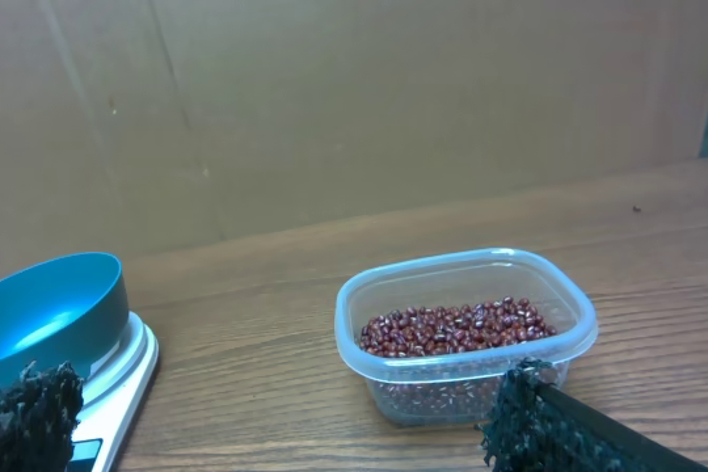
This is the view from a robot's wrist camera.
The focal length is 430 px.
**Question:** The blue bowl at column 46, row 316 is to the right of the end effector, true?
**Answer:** Nope.

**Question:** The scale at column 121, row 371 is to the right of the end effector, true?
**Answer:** Nope.

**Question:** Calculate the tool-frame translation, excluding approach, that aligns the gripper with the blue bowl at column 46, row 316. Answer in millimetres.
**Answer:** left 253 and down 186

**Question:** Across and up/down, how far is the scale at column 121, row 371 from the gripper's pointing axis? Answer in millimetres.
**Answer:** left 147 and down 187

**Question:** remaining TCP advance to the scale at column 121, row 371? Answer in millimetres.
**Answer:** 208

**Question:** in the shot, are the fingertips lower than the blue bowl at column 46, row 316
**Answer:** Yep.

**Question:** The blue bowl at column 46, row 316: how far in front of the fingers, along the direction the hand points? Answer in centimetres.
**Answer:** 28.5

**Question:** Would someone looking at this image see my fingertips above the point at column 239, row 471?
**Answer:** Yep.

